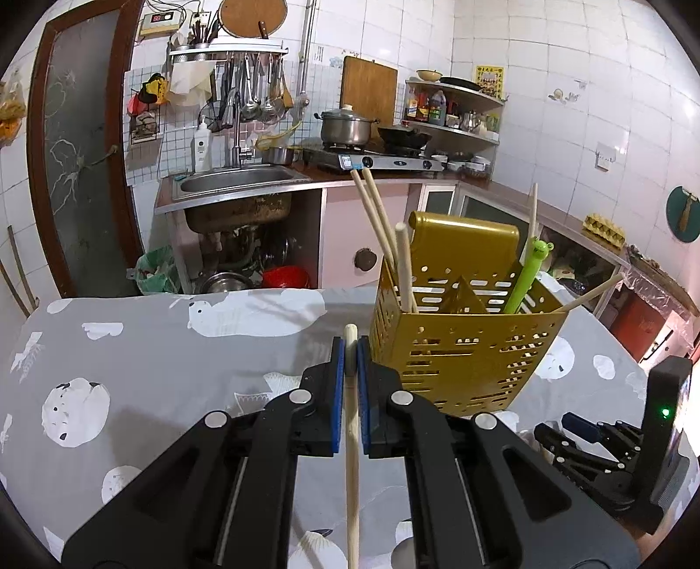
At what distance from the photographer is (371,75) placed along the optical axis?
1353mm

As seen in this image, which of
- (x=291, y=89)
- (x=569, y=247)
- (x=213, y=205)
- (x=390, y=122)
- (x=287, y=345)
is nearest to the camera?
(x=287, y=345)

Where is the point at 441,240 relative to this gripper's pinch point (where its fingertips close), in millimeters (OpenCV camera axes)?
(75, -66, 79)

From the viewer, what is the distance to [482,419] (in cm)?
6.1

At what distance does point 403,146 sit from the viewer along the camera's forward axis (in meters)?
1.333

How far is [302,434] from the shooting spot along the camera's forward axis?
0.064m

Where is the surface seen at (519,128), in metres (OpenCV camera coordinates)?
(1.221, -1.076, 1.438)

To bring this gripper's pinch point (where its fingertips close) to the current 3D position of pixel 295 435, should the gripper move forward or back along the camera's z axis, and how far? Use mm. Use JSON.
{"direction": "back", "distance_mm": 67}

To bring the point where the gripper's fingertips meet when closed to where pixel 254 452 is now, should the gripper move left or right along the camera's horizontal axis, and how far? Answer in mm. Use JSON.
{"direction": "left", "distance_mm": 22}

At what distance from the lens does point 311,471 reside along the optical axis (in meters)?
0.172

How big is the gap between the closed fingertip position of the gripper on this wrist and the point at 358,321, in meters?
0.196

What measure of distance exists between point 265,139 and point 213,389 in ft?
4.325

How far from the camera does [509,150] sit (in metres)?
1.574

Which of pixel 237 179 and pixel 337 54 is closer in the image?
pixel 237 179

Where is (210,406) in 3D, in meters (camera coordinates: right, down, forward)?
(-0.128, 0.118, 0.205)

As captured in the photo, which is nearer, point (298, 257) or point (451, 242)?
point (451, 242)

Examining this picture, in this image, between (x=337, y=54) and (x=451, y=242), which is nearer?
(x=451, y=242)

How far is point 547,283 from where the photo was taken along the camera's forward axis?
451 mm

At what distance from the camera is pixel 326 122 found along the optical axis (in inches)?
43.91

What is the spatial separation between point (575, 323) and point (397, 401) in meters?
0.476

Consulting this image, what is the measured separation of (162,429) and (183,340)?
115 millimetres

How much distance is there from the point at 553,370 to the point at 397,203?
1181 mm

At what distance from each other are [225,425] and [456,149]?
2329mm

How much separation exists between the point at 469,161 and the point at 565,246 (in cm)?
92.1

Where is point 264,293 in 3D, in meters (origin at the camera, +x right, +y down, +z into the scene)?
(-0.117, 0.019, 0.356)

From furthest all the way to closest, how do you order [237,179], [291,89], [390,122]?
[390,122] → [291,89] → [237,179]

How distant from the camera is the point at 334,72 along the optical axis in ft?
4.097
